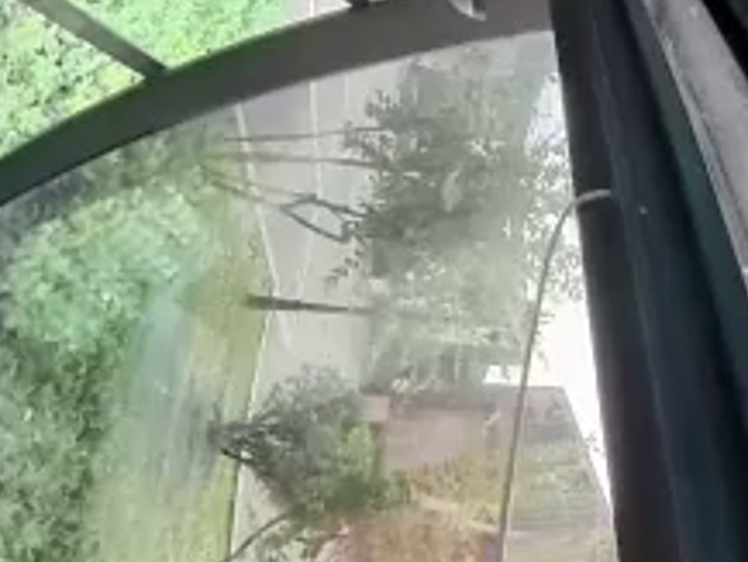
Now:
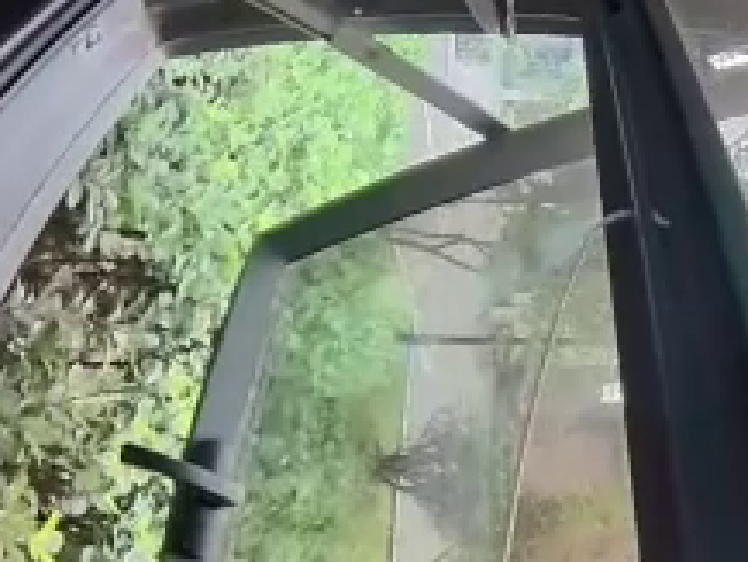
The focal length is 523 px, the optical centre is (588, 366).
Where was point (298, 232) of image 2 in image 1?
[6, 175]
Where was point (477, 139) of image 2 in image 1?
[140, 79]
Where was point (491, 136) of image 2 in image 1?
[149, 78]
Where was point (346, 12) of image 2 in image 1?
out of view
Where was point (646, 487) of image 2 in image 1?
on the gripper
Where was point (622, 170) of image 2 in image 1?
moved
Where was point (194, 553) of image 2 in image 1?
out of view
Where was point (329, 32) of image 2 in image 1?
out of view
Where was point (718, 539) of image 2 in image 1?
on the gripper
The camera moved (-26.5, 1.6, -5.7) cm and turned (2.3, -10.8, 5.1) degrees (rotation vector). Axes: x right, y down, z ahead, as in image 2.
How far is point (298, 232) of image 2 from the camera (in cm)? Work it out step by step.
Same point in image 1: (6, 175)
Lens distortion: too large to triangulate
Estimated depth ≈ 58.9 cm
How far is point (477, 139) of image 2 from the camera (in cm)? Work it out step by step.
Same point in image 1: (140, 79)
Lens distortion: too large to triangulate
Estimated depth ≈ 53.0 cm
